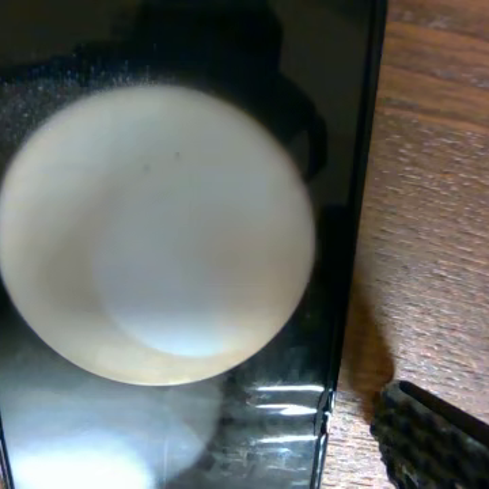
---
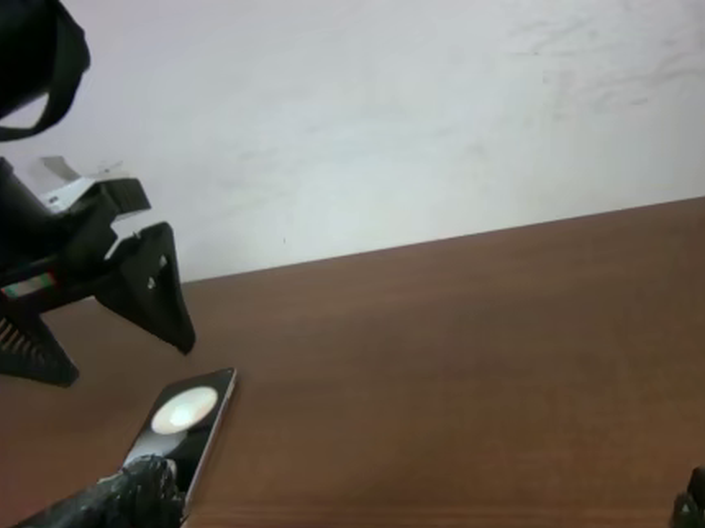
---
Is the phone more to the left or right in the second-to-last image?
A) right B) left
B

